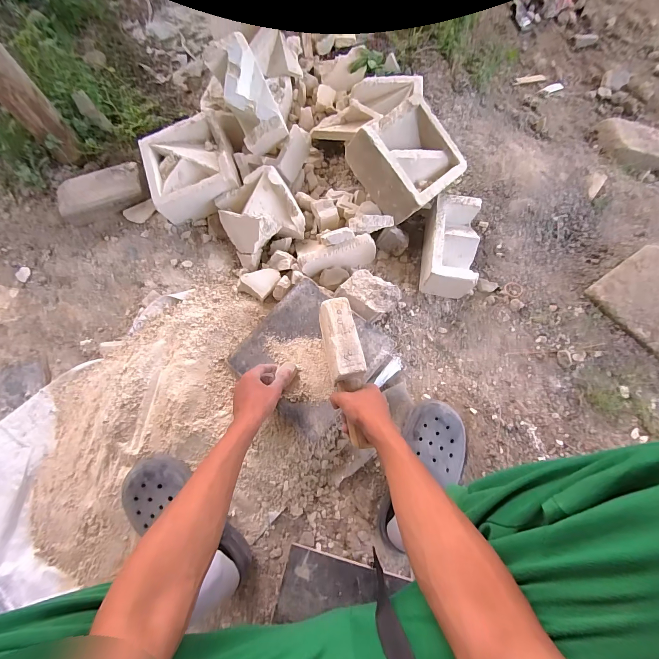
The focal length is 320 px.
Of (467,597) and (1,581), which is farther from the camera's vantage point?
(1,581)

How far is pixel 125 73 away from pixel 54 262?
0.631 m

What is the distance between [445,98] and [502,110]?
21.6 centimetres

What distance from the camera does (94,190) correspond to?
31.66 inches

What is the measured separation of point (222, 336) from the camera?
2.196 feet

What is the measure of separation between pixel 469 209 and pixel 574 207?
287mm

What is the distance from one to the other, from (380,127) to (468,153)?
29.7 centimetres

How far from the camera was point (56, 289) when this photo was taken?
2.596 ft

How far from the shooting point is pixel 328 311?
0.551 meters

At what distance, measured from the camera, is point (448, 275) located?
2.163 feet

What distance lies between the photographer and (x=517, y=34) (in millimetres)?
1247

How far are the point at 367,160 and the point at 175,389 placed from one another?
60.3cm

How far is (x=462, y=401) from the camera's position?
663 mm

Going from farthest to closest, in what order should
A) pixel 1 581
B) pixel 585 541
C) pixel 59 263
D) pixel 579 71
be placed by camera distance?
pixel 579 71 → pixel 59 263 → pixel 1 581 → pixel 585 541

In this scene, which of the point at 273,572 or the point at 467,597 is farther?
the point at 273,572

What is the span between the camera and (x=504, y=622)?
0.258m

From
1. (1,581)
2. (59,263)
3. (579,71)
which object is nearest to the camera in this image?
(1,581)

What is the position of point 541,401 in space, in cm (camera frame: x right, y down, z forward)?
(42.8, 14.5, 65.4)

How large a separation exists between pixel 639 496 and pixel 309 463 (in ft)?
1.564

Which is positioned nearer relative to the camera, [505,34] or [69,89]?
[69,89]

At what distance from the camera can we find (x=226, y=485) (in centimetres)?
40.5

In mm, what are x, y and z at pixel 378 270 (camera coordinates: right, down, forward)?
(117, -142, 780)

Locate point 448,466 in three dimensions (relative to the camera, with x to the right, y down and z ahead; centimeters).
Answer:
(21.0, 24.2, 57.0)
